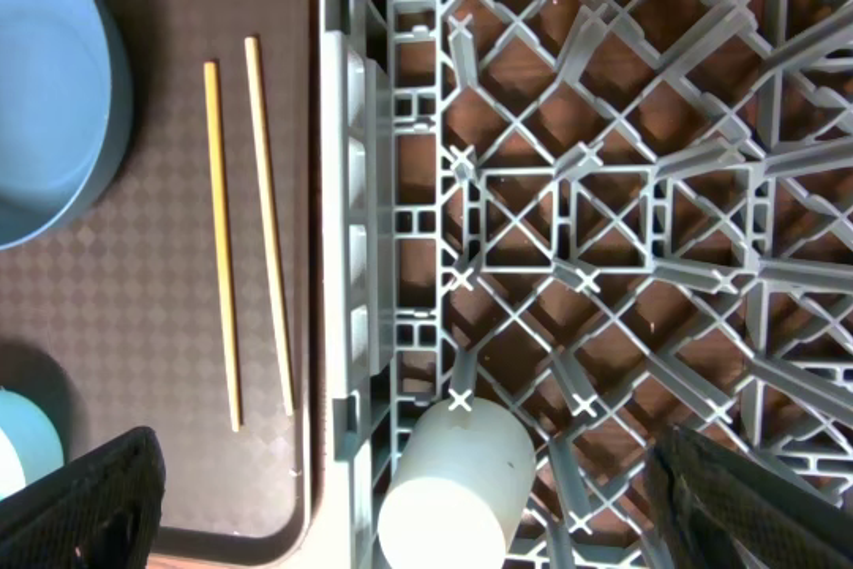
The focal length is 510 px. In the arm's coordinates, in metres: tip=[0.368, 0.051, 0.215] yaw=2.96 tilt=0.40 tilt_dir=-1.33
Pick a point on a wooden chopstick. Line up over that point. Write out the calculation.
Wooden chopstick: at (259, 113)
Spot straight below the gripper: (461, 316)
Error right in the picture ≈ -0.126 m
Error up in the picture ≈ 0.124 m
Picture right, in the arm's axes = (cos(yaw), sin(yaw)) = (cos(2.96), sin(2.96)) = (-0.984, 0.181)
Picture up, in the arm's axes = (-sin(yaw), cos(yaw)) = (-0.181, -0.984)
Move = error right × picture right + error up × picture up = -0.126 × (-0.984, 0.181) + 0.124 × (-0.181, -0.984) = (0.102, -0.145) m
New position = tip + move = (0.368, 0.051) + (0.102, -0.145) = (0.470, -0.094) m
Distance to move = √(0.102² + (-0.145)²) = 0.177 m
Lined up to begin with (within 0.02 m)? 0.177 ≥ 0.02, so no
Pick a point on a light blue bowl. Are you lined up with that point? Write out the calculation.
Light blue bowl: at (13, 73)
Spot straight below the gripper: (461, 316)
Error right in the picture ≈ -0.308 m
Error up in the picture ≈ 0.160 m
Picture right, in the arm's axes = (cos(yaw), sin(yaw)) = (cos(2.96), sin(2.96)) = (-0.984, 0.181)
Picture up, in the arm's axes = (-sin(yaw), cos(yaw)) = (-0.181, -0.984)
Move = error right × picture right + error up × picture up = -0.308 × (-0.984, 0.181) + 0.160 × (-0.181, -0.984) = (0.274, -0.213) m
New position = tip + move = (0.368, 0.051) + (0.274, -0.213) = (0.642, -0.162) m
Distance to move = √(0.274² + (-0.213)²) = 0.347 m
Lined up (within 0.02 m)? 0.347 ≥ 0.02, so no
